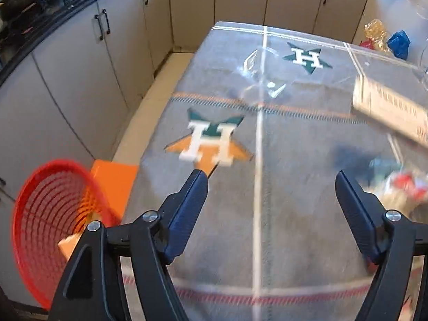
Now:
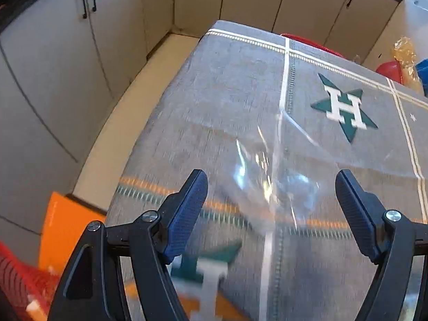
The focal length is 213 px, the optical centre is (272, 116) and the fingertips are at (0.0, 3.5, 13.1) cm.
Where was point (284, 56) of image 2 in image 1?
[263, 36]
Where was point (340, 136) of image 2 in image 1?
[303, 71]
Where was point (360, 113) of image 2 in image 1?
[318, 60]
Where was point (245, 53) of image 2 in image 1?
[238, 37]
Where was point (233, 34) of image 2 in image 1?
[229, 28]
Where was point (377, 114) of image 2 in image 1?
[332, 60]
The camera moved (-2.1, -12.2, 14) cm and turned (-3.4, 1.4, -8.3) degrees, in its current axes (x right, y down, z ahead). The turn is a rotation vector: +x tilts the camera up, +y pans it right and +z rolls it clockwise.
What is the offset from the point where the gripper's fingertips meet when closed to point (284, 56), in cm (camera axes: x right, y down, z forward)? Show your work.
In image 1: (263, 36)
Lens distortion: too large to triangulate
Estimated depth ≈ 30.7 cm
Right of the camera ≈ 1.9 cm
Down from the camera ≈ -8.8 cm
Offset = (right, down, depth) - fingertips = (1.9, -8.8, 30.7) - (0.0, 3.5, 13.1) = (1.9, -12.3, 17.6) cm
Would closing now pinch that exact spot? no
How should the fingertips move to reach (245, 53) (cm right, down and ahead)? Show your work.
In image 1: (238, 37)
Lens distortion: too large to triangulate
Estimated depth ≈ 28.5 cm
Right of the camera ≈ -3.7 cm
Down from the camera ≈ -8.7 cm
Offset = (right, down, depth) - fingertips = (-3.7, -8.7, 28.5) - (0.0, 3.5, 13.1) = (-3.7, -12.2, 15.4) cm
Would closing now pinch that exact spot? no
